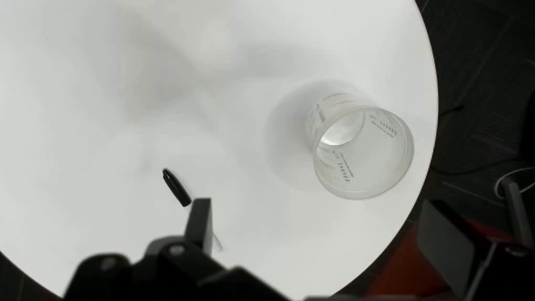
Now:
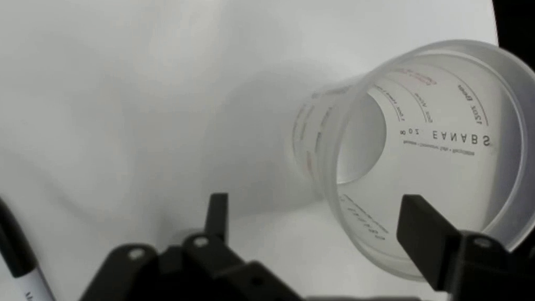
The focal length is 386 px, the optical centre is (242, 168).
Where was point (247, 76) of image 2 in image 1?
[282, 97]
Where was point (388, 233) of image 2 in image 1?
[354, 177]
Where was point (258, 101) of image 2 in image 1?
[290, 108]
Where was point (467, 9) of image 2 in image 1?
[409, 37]
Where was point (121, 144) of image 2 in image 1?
[222, 140]
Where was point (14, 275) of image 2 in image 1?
[182, 206]
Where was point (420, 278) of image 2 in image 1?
[356, 199]
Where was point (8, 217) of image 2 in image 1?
[176, 180]
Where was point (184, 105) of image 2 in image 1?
[251, 117]
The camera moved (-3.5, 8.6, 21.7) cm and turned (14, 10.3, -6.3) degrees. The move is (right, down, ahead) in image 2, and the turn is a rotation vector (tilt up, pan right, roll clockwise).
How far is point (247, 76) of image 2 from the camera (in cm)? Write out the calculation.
Match in image 1: (282, 97)
Lens distortion: small
Corrected for the turn = (282, 97) rotated by (-14, -10.3, 6.3) degrees = (214, 193)
Parallax in y = 193 − 76 = 117 px
Pixels from centre = 193 − 168 = 25 px
Depth = (focal length × move down − pixels from centre × move ahead) / parallax = (386 × 8.6 − 25 × 21.7) / 117 = (3319.6 − 542.5) / 117 = 2777.1 / 117 = 23.7 cm
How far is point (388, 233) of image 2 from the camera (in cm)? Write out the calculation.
Match in image 1: (354, 177)
Lens distortion: small
Corrected for the turn = (354, 177) rotated by (-14, -10.3, 6.3) degrees = (278, 281)
Parallax in x = 278 − 388 = -110 px
Pixels from centre = 278 − 242 = 36 px
Depth = (focal length × move right − pixels from centre × move ahead) / parallax = (386 × (-3.5) − 36 × 21.7) / (-110) = (-1351 − 781.2) / (-110) = -2132.2 / (-110) = 19.4 cm
